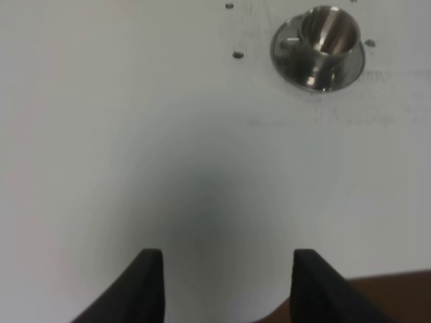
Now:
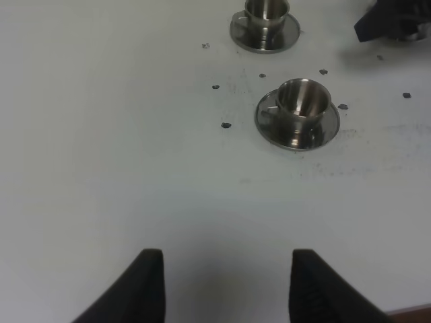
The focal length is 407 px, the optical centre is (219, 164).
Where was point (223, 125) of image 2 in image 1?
[234, 55]
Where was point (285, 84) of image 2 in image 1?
[310, 11]
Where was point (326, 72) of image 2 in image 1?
[356, 0]
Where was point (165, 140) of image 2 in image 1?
[168, 68]
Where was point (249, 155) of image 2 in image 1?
[261, 92]
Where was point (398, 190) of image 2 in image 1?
[417, 145]
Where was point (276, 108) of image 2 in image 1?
[297, 40]
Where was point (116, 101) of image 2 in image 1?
[115, 15]
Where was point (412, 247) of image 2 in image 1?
[423, 208]
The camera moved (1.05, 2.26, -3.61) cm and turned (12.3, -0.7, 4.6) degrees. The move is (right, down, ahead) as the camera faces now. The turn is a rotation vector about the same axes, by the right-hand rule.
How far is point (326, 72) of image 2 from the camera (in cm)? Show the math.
Same point in image 1: (356, 0)
Lens distortion: small
Without the rotation = (356, 0) rotated by (-12.3, 0.7, -4.6) degrees = (343, 85)
Disparity in x = 343 - 326 = 17 px
Pixels from centre = 343 - 219 = 124 px
Depth = (focal length * move right - pixels from centre * move ahead) / disparity = (407 * 1.05 - 124 * (-3.61)) / 17 = (427.35 - (-447.64)) / 17 = 874.99 / 17 = 51.5 cm
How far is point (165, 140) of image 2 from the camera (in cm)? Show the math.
Same point in image 1: (168, 68)
Lens distortion: small
Without the rotation = (168, 68) rotated by (-12.3, 0.7, -4.6) degrees = (170, 161)
Disparity in y = 161 - 140 = 21 px
Pixels from centre = 161 - 164 = -3 px
Depth = (focal length * move down - pixels from centre * move ahead) / disparity = (407 * 2.26 - (-3) * (-3.61)) / 21 = (919.82 - 10.83) / 21 = 908.99 / 21 = 43.3 cm
